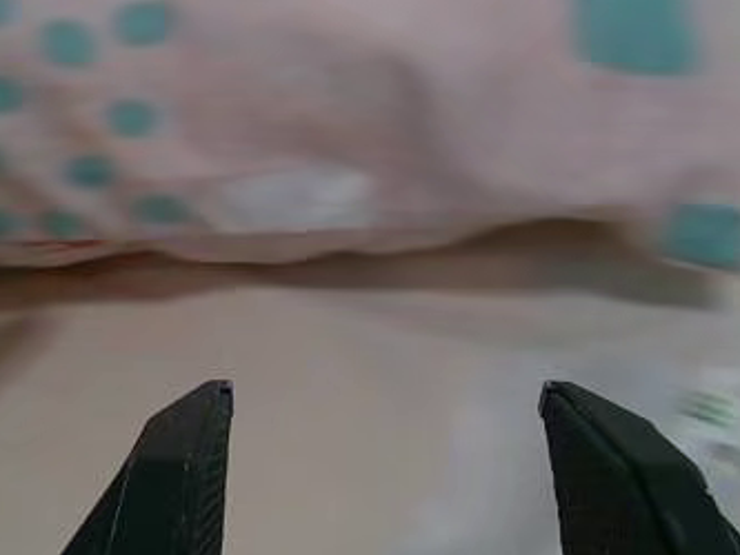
point (632,32) depth estimate - 25 cm
estimated depth of point (527,23) - 24 cm
camera proximity point (223,172) vs point (372,267) - point (223,172)
distance from camera to point (78,236) - 28 cm
camera range to point (578,482) - 10 cm
depth reading for point (674,496) - 8 cm
distance between point (223,172) and point (78,236) - 5 cm
